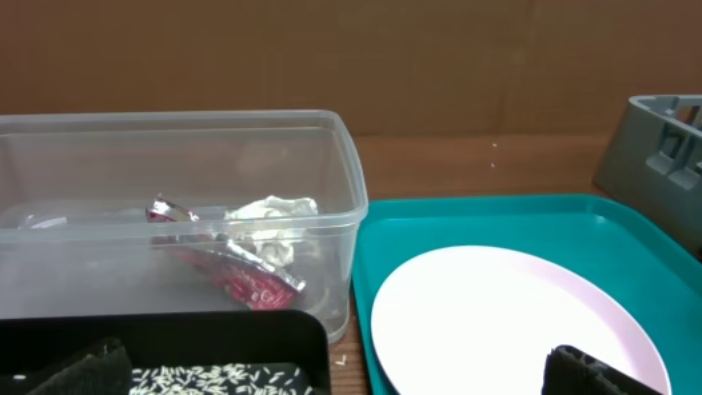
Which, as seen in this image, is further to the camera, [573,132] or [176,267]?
[573,132]

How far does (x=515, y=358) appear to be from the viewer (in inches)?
11.34

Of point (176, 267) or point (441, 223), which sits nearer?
point (176, 267)

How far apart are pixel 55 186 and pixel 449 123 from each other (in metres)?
0.492

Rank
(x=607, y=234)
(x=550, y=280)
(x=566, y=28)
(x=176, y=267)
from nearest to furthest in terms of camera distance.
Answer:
1. (x=176, y=267)
2. (x=550, y=280)
3. (x=607, y=234)
4. (x=566, y=28)

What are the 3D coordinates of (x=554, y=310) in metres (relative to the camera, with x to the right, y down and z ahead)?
(0.150, 0.083, 0.321)

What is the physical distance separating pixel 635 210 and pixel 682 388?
0.238m

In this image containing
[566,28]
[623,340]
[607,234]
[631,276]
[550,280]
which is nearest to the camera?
[623,340]

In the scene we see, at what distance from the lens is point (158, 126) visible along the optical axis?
38.5 cm

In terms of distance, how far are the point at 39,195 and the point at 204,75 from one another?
247 millimetres

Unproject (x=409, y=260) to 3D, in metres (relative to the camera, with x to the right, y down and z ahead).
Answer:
(0.046, 0.051, 0.349)

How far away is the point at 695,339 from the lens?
0.321m

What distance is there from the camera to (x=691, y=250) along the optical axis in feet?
1.345

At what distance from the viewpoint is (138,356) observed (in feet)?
0.892

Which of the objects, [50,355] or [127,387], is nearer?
[127,387]

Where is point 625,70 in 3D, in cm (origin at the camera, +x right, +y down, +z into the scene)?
(39.1, -18.2, 62.9)

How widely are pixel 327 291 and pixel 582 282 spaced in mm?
199

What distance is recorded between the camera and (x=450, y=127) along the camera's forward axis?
0.639m

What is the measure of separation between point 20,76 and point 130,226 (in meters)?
0.453

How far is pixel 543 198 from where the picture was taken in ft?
1.515

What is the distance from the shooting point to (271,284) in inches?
10.51

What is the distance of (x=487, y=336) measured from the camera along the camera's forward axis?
303 mm

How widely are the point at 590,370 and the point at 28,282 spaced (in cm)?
28.7
